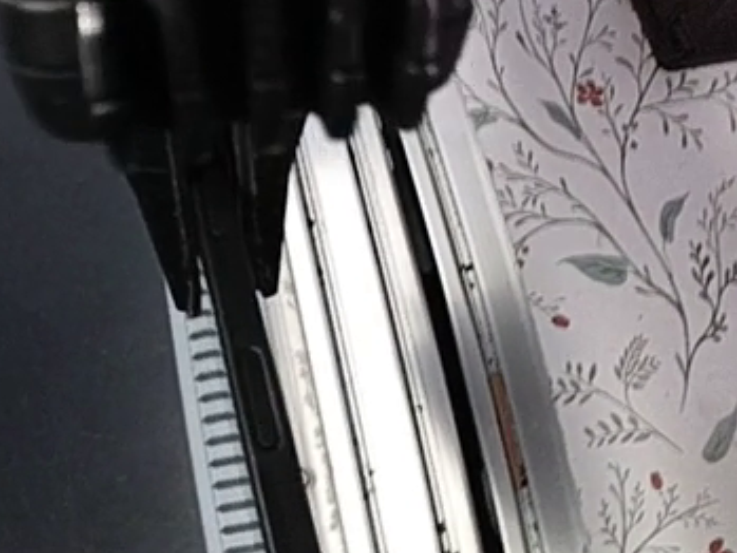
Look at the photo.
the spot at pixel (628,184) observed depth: 342 millimeters.
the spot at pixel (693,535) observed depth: 294 millimeters.
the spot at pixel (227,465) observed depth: 337 millimeters.
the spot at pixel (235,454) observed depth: 337 millimeters.
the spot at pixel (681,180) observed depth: 337 millimeters.
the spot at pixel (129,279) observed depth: 371 millimeters.
